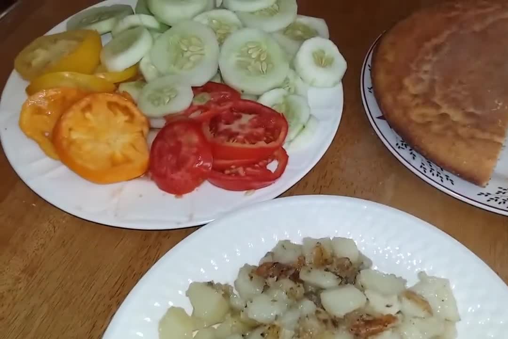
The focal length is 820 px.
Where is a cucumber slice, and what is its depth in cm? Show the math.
Pixel: (253, 61)
Opposite edges: (222, 44), (283, 79)
Span in the image = √((283 − 222)² + (79 − 44)²) = 70 px
Real span ≈ 5.7 cm
Depth = focal length × real span ÷ span in the image = 820 × 5.7 ÷ 70 = 66.8 cm
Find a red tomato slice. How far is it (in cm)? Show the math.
Pixel: (245, 131)
Opposite edges: (203, 131), (288, 130)
Span in the image = √((288 − 203)² + (131 − 130)²) = 85 px
Real span ≈ 6.4 cm
Depth = focal length × real span ÷ span in the image = 820 × 6.4 ÷ 85 = 61.7 cm
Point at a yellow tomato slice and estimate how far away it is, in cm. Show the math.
Pixel: (103, 139)
Opposite edges: (58, 120), (147, 157)
Span in the image = √((147 − 58)² + (157 − 120)²) = 96 px
Real span ≈ 7.1 cm
Depth = focal length × real span ÷ span in the image = 820 × 7.1 ÷ 96 = 60.6 cm
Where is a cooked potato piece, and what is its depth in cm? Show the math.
Pixel: (380, 282)
Opposite edges: (357, 277), (405, 287)
Span in the image = √((405 − 357)² + (287 − 277)²) = 49 px
Real span ≈ 3.2 cm
Depth = focal length × real span ÷ span in the image = 820 × 3.2 ÷ 49 = 53.6 cm
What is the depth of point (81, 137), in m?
0.603
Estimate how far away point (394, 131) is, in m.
0.653
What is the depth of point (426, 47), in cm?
70.8
